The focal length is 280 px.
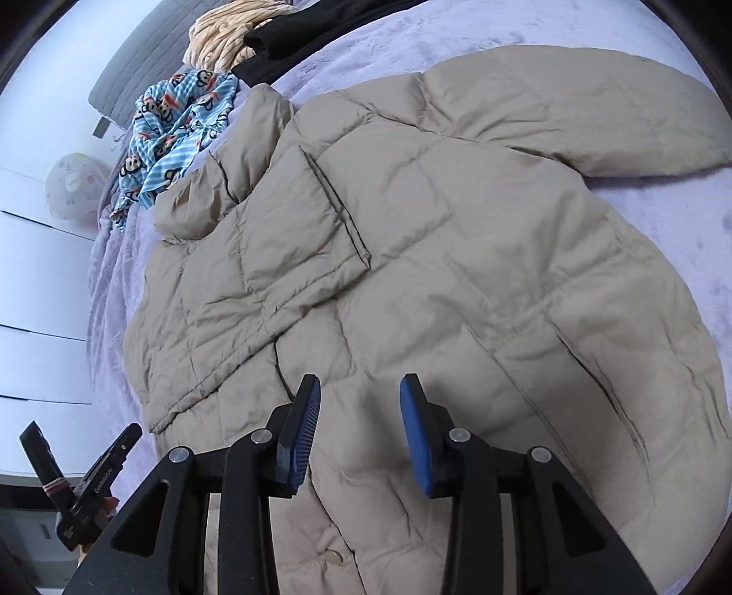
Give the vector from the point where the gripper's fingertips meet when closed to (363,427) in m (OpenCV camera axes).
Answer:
(0.002, 0.030, 0.027)

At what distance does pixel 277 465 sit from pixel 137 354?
36.4cm

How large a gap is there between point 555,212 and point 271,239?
0.199 m

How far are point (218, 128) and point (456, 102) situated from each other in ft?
1.348

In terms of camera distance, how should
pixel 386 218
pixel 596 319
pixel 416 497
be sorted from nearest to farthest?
pixel 596 319
pixel 416 497
pixel 386 218

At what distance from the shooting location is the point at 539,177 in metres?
0.125

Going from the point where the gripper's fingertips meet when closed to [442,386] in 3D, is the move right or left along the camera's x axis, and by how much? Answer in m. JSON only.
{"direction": "right", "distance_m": 0.044}

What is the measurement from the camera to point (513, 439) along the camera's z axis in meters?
0.118

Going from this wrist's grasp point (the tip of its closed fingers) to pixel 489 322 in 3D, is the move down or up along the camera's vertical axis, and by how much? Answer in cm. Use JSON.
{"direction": "up", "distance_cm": 3.1}

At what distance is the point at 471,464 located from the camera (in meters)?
0.062

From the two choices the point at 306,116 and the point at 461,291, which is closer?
the point at 461,291

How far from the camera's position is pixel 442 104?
6.22 inches

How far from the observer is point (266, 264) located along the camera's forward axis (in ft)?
0.704

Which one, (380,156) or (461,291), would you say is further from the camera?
(380,156)

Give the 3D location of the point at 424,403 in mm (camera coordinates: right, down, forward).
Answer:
(23, 31, 93)

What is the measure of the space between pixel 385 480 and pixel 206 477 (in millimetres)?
110

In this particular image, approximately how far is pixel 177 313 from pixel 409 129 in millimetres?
280

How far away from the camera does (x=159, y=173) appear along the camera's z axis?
39.3cm

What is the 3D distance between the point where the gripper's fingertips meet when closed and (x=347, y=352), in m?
0.050

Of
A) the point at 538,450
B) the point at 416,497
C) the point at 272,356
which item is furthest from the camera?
the point at 272,356

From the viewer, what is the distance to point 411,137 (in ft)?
0.570

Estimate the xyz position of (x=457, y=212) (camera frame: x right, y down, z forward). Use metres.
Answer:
(0.058, -0.059, 0.150)

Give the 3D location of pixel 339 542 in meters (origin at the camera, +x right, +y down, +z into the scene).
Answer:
(-0.013, 0.157, 0.146)

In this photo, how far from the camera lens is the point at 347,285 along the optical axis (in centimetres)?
18.8

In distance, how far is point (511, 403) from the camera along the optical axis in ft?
0.410

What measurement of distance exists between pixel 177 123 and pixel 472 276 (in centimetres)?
69.4

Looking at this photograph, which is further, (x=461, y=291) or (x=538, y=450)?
(x=461, y=291)
